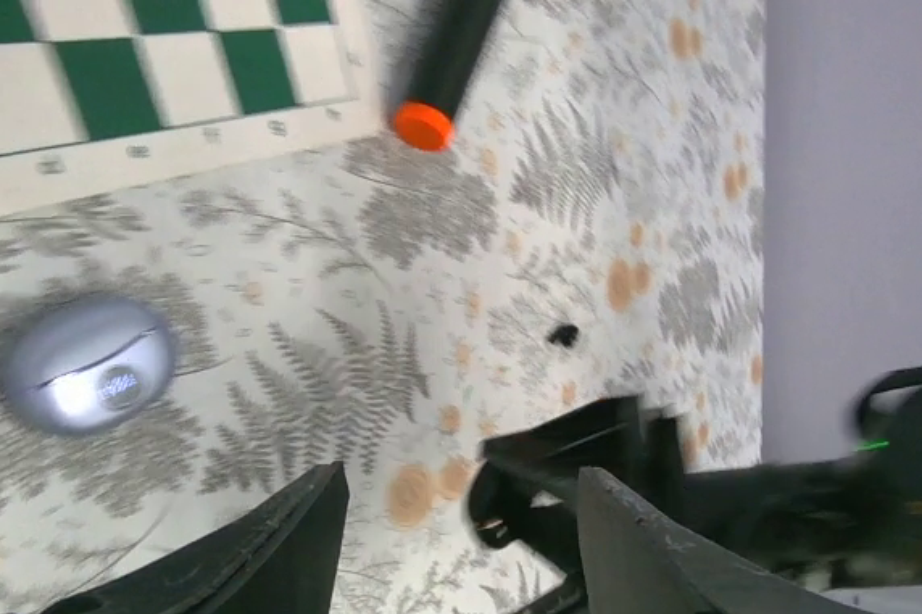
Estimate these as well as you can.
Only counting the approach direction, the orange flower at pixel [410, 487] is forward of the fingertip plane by 14.8 centimetres.
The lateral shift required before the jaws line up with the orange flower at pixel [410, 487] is 3.3 centimetres to the left.
